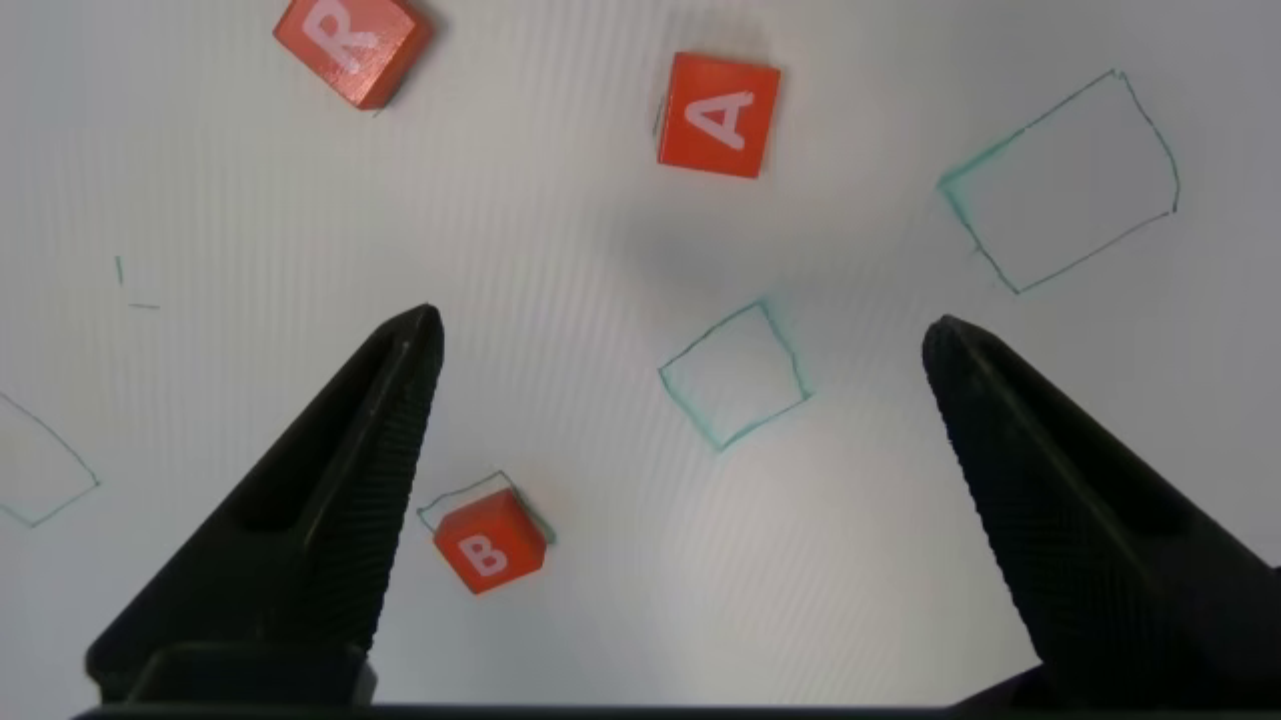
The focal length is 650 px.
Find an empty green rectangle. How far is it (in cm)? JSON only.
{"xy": [737, 375], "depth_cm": 22.4}
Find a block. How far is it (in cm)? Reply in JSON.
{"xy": [721, 115], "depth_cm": 17.7}
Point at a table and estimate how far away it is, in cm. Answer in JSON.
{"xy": [601, 239], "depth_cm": 20.7}
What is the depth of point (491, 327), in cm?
21.9
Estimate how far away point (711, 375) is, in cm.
22.4
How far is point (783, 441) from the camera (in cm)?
23.3
